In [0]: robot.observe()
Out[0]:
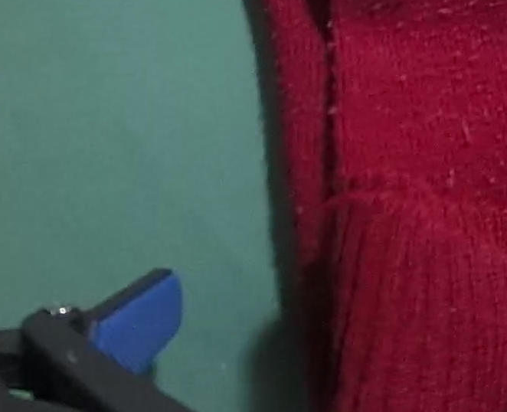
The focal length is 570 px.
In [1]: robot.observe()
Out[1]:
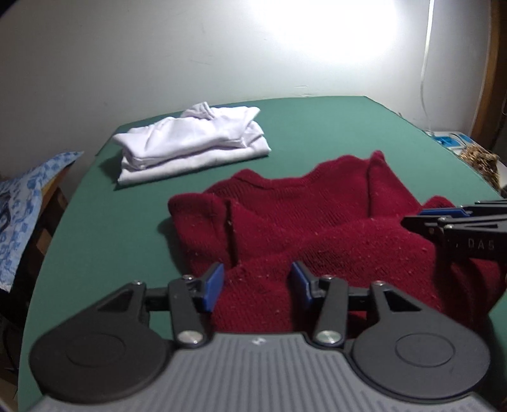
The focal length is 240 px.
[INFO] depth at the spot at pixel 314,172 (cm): 30.9
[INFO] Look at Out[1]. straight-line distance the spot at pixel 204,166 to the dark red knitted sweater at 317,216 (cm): 18.0
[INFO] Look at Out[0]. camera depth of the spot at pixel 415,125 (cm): 17.3
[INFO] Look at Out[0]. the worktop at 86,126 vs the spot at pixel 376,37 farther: worktop at 86,126
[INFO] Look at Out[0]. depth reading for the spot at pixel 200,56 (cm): 23.4
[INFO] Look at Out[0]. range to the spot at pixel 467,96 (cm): 17.2
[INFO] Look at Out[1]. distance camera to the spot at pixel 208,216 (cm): 23.7
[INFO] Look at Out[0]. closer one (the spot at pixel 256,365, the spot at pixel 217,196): spot at pixel 256,365
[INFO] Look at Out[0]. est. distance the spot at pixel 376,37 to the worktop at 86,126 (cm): 12.3
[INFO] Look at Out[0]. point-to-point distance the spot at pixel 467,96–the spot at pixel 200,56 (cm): 11.4
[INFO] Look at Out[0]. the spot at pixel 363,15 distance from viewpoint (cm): 19.8
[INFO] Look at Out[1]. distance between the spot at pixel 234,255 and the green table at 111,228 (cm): 17.4
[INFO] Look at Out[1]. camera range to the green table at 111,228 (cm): 25.2
